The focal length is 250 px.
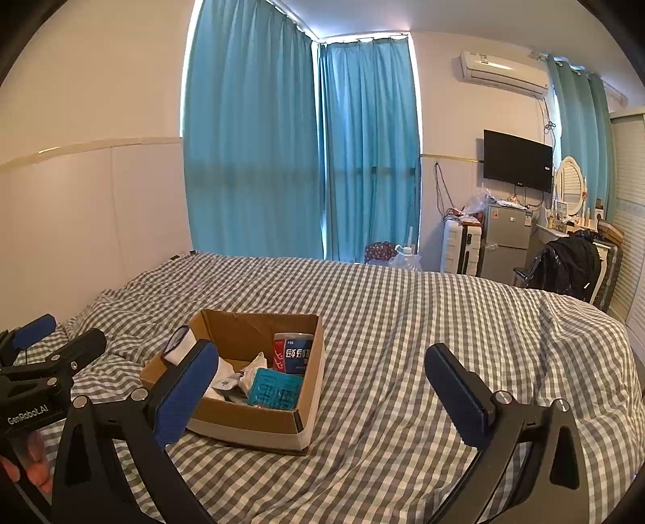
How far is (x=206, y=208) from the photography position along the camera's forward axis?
1.052 metres

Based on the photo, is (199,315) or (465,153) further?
(465,153)

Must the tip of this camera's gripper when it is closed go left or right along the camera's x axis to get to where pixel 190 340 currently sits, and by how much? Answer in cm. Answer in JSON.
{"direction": "left", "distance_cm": 18.4}

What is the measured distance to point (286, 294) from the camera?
0.605 meters

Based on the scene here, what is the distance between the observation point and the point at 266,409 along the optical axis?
20.6 centimetres

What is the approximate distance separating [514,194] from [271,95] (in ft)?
6.749

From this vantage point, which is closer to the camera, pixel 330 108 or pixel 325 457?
pixel 325 457

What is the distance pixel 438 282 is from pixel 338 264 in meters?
0.288

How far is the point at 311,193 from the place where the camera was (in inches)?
81.74

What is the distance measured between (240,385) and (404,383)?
0.233 m

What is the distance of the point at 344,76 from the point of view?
185.6 centimetres

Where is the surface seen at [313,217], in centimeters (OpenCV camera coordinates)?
(-7.6, -47.1, 217.2)

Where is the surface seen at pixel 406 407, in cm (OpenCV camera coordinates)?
(11.2, 18.3, 28.2)

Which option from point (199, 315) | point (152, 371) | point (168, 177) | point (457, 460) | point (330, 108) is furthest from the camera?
point (330, 108)

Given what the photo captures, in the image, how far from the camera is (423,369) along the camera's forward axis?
0.342 meters

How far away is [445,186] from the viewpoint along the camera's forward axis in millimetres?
1868

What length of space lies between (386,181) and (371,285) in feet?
5.993

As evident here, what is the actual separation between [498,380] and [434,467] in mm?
185

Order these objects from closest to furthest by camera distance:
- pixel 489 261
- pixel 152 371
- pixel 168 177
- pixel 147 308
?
pixel 152 371 → pixel 147 308 → pixel 168 177 → pixel 489 261

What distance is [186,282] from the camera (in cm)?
67.9

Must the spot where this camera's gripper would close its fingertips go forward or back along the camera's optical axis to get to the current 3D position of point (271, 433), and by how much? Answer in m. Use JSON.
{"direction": "forward", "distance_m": 0.091}

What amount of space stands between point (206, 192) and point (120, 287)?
1.978ft

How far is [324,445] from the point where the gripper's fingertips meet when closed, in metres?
0.213

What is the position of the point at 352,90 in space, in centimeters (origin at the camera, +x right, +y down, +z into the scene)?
(28.9, -170.4, 189.5)

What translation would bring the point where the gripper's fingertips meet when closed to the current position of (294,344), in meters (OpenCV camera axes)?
(-0.038, 0.063, 0.196)

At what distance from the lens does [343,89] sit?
1.913 metres

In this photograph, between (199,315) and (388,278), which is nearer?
(199,315)
